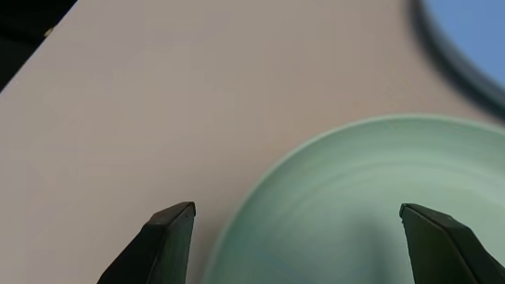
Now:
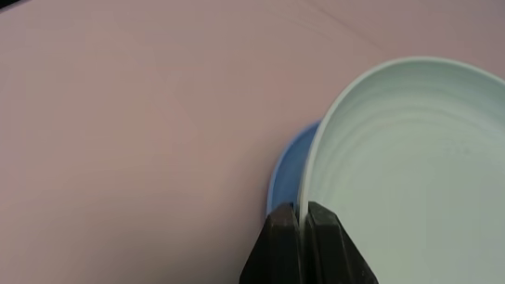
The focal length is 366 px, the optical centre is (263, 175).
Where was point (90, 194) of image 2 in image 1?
[268, 53]
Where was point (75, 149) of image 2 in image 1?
[239, 25]
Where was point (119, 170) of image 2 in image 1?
[281, 30]
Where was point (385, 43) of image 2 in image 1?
out of view
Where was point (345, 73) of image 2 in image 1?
out of view
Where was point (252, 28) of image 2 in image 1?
out of view
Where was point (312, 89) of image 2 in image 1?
out of view
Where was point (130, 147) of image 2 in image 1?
[280, 10]
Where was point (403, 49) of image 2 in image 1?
out of view
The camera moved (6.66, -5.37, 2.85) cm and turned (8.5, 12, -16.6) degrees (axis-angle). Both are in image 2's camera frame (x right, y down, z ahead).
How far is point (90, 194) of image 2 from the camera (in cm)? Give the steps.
In image 1: (268, 53)
Lens distortion: small
With the camera's turn undone = (268, 53) rotated by (-8.5, -12, 16.6) degrees = (219, 105)
Shift in x = 219 - 90 = 129 px
Pixels from centre = 219 - 263 = -44 px
Depth = (focal length * move right - pixels from centre * move ahead) / shift = (366 * 6.66 - (-44) * 2.85) / 129 = (2437.56 - (-125.4)) / 129 = 2562.96 / 129 = 19.9 cm
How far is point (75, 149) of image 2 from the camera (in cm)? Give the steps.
In image 1: (239, 25)
Lens distortion: small
With the camera's turn undone = (239, 25) rotated by (-8.5, -12, 16.6) degrees = (200, 71)
Shift in x = 200 - 75 = 125 px
Pixels from centre = 200 - 263 = -63 px
Depth = (focal length * move right - pixels from centre * move ahead) / shift = (366 * 6.66 - (-63) * 2.85) / 125 = (2437.56 - (-179.55)) / 125 = 2617.11 / 125 = 20.9 cm
